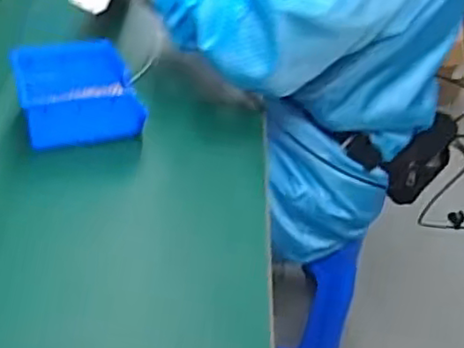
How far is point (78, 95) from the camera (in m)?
0.691
